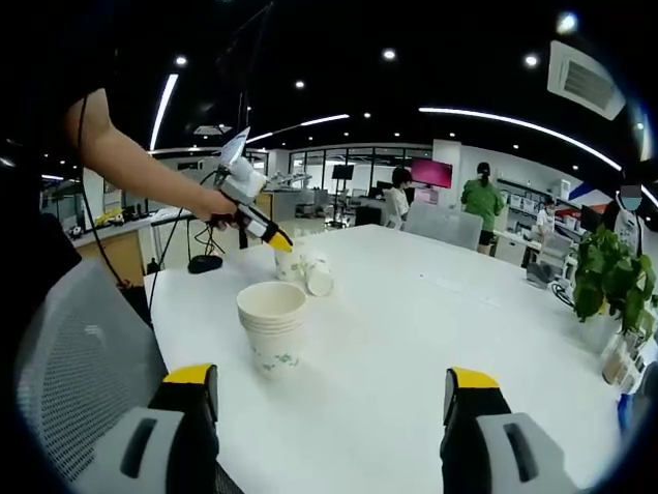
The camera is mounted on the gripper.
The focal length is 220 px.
The distance of the upright cup at (x=289, y=264) from point (x=369, y=150) is about 527.9 centimetres.
In camera coordinates, the upright cup at (x=289, y=264) has a depth of 47.3 centimetres.
The depth of point (x=351, y=400) is 19.6 centimetres.
Looking through the camera, point (x=369, y=150) is about 501.8 centimetres away.
